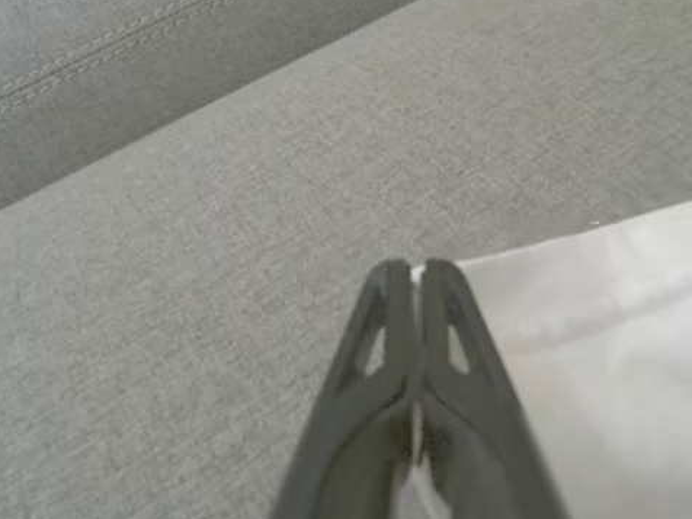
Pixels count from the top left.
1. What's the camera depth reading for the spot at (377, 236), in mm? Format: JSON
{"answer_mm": 185}
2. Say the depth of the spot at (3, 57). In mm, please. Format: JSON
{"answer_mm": 348}
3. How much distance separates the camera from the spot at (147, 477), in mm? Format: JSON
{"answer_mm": 160}
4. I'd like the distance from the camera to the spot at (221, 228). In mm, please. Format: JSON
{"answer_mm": 203}
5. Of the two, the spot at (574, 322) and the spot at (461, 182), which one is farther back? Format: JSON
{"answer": "spot at (461, 182)"}
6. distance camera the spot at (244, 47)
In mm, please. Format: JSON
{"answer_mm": 370}
